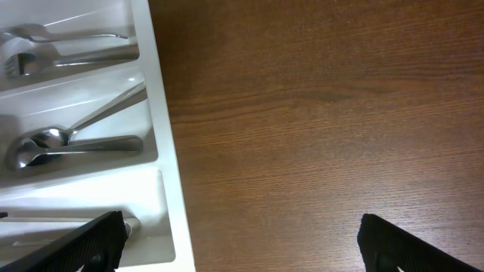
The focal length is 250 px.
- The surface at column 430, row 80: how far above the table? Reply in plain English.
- Its height is 0.000m.
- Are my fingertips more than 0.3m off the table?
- no
